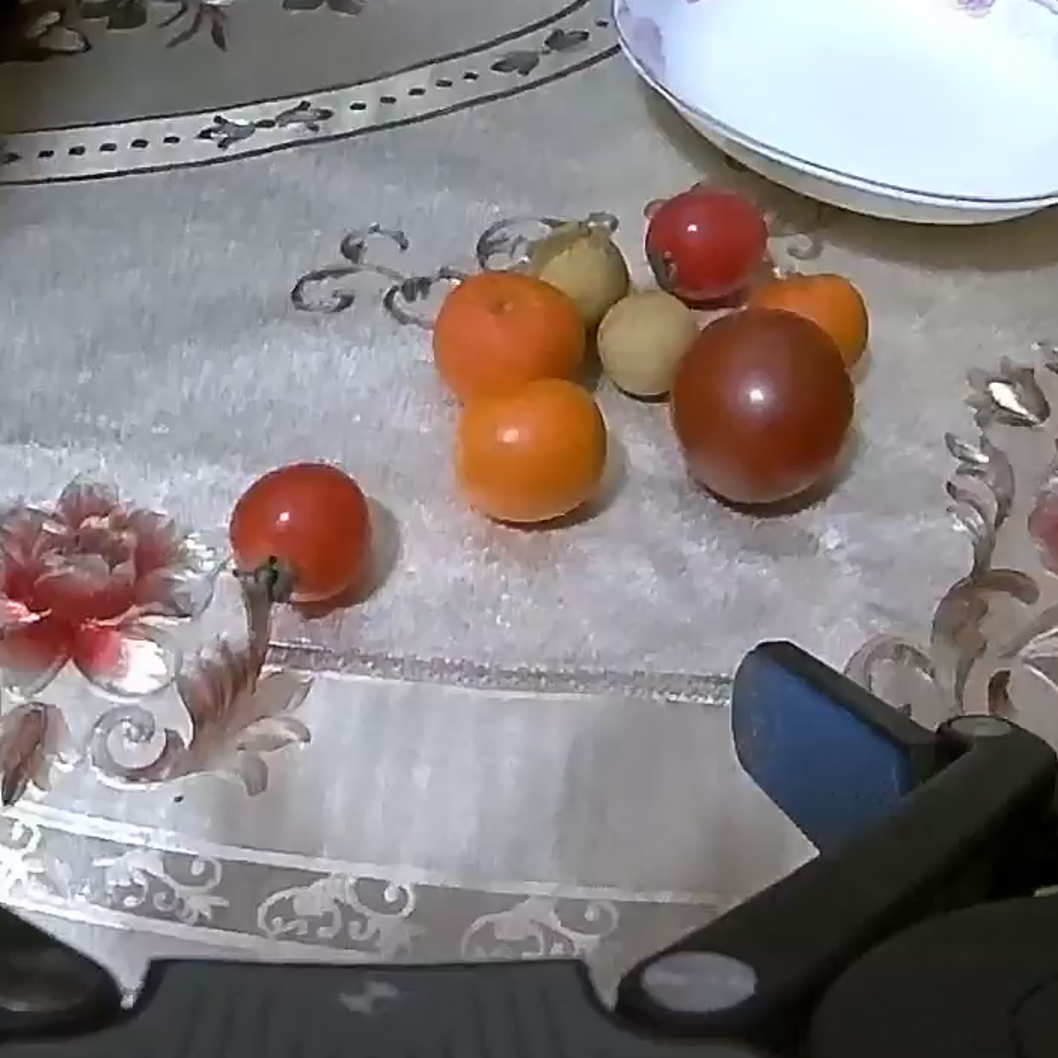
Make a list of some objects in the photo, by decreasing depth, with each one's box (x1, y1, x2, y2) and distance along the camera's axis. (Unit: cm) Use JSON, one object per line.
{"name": "dark red tomato", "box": [645, 185, 769, 304], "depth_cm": 27.4}
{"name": "green-brown round fruit", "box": [529, 225, 630, 329], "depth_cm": 26.8}
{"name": "green-brown round fruit", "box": [597, 291, 701, 399], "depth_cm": 25.6}
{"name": "small orange fruit", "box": [433, 273, 586, 401], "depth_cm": 24.8}
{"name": "small orange fruit", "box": [746, 274, 870, 366], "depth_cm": 24.8}
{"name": "small orange fruit", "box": [455, 377, 607, 524], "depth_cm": 22.6}
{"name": "dark red tomato", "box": [671, 309, 855, 505], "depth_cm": 22.1}
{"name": "dark red tomato", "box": [231, 463, 371, 606], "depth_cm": 21.7}

